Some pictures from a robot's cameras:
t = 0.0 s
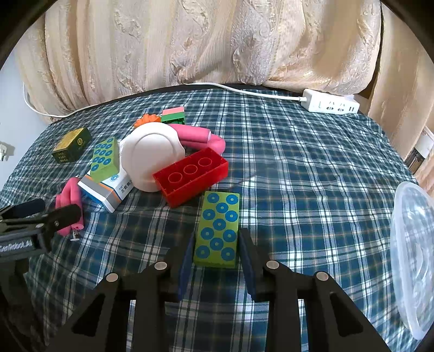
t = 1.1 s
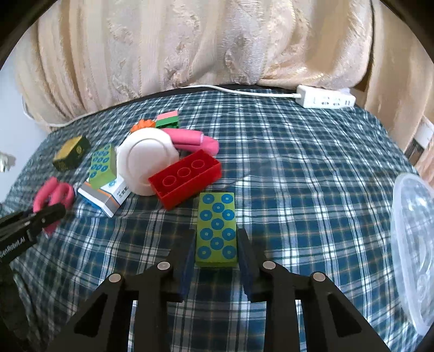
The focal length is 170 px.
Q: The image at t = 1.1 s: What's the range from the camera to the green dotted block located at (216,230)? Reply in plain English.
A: The camera is 116 millimetres from the green dotted block located at (216,230).
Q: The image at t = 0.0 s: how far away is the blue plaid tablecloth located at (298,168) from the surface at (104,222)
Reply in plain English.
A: That's roughly 219 millimetres.
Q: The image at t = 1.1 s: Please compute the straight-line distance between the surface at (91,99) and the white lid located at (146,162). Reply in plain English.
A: Looks like 505 millimetres.
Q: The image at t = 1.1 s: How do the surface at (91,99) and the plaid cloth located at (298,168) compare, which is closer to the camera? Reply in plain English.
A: Should be the plaid cloth located at (298,168).
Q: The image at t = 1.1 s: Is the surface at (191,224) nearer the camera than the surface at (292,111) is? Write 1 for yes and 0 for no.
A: 1
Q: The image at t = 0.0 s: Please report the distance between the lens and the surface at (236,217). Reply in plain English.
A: That's 123 millimetres.
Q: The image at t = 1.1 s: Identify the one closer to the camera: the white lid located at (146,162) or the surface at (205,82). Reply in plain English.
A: That would be the white lid located at (146,162).
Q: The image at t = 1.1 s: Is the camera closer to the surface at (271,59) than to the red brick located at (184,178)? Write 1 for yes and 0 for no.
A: 0
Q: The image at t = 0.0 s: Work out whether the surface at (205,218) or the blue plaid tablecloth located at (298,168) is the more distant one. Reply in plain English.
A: The farther one is the blue plaid tablecloth located at (298,168).
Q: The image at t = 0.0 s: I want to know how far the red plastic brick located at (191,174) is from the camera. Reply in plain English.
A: Close to 143 millimetres.
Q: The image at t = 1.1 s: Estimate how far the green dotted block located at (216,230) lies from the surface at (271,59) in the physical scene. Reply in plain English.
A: Approximately 368 millimetres.
